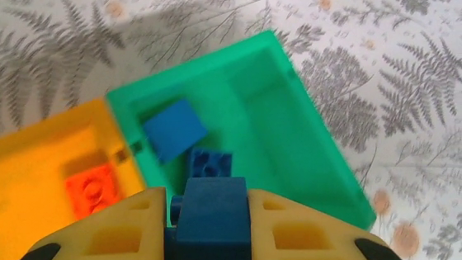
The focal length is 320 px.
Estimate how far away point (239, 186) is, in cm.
8.8
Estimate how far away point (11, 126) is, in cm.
23.1
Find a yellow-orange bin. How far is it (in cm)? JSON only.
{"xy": [17, 178], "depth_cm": 21.9}
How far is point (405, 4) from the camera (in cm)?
37.8
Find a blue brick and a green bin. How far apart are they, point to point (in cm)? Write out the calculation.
Blue brick: pixel (214, 215), depth ≈ 7.8 cm
Green bin: pixel (272, 113), depth ≈ 24.3 cm
Gap in the image plane ≈ 5.2 cm
Depth gap = 24.3 − 7.8 = 16.5 cm
Straight-line distance = √(gap in the image plane² + depth gap²) = √(5.2² + 16.5²) = 17.3 cm
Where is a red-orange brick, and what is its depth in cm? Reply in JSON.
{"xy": [92, 191], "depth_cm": 22.2}
